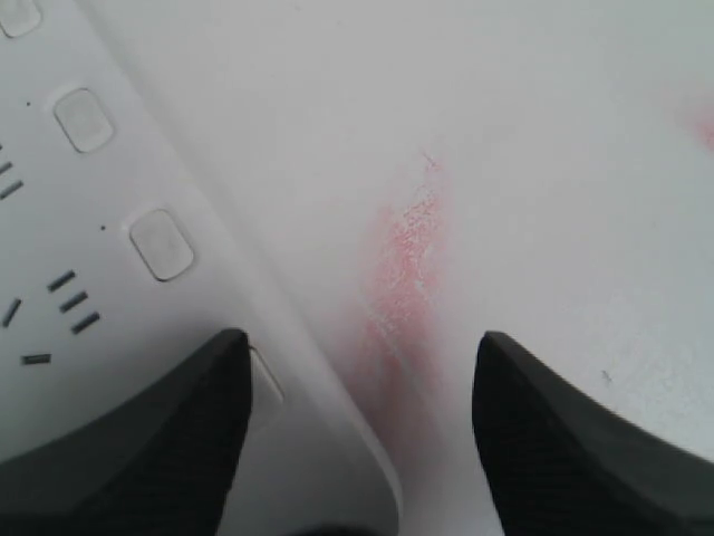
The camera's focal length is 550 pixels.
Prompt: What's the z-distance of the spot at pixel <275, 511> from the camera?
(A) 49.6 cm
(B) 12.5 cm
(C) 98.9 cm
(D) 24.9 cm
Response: B

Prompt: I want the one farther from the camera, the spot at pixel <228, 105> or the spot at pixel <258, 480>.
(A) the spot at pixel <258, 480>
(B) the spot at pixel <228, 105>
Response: B

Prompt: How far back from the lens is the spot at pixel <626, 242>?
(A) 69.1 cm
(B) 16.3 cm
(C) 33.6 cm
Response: B

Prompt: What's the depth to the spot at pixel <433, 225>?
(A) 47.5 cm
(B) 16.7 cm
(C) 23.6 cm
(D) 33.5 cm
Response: B

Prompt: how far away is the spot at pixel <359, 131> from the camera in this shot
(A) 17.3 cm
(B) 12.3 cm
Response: A

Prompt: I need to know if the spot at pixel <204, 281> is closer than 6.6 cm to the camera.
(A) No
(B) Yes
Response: A

